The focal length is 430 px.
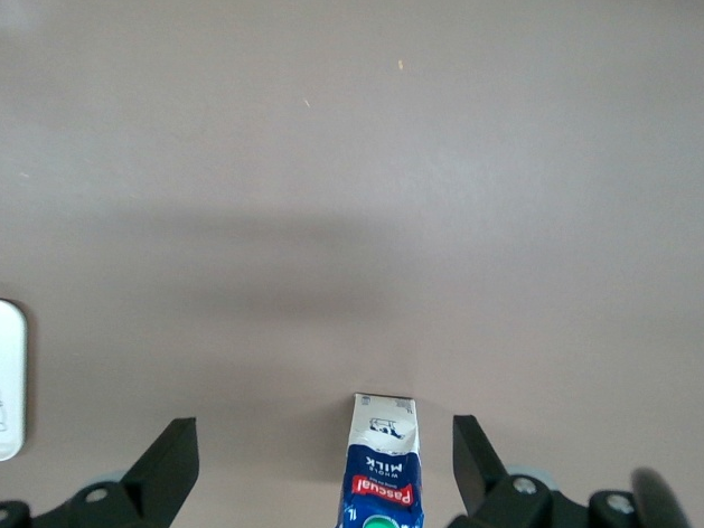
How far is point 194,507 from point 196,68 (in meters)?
0.563

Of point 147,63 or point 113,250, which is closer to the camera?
point 147,63

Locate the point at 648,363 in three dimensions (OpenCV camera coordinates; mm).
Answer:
(360, 120, 519)

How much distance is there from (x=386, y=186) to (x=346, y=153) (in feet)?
0.196

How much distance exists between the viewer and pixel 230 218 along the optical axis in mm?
521

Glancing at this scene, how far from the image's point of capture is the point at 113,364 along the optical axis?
0.557m

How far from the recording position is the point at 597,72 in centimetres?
47.4

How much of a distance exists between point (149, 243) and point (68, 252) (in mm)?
106

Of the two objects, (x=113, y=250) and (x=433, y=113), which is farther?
(x=113, y=250)

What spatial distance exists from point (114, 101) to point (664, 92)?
0.626 m

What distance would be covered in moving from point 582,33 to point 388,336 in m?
0.404

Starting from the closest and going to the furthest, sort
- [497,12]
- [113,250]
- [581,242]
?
[497,12] → [581,242] → [113,250]

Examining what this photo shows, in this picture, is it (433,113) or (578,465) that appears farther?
(578,465)

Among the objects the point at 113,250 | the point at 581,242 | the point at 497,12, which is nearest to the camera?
the point at 497,12

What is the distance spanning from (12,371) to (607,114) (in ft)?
2.605

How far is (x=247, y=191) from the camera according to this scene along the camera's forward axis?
0.515m

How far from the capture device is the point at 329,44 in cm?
48.6

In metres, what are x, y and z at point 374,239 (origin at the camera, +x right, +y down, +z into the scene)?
(0.026, -0.029, 0.515)

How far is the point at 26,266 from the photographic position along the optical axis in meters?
0.544

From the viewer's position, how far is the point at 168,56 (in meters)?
0.498

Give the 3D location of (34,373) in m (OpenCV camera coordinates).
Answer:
(-0.418, 0.143, 0.565)

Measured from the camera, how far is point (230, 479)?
0.573 m

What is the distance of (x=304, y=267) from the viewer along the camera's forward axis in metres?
0.525
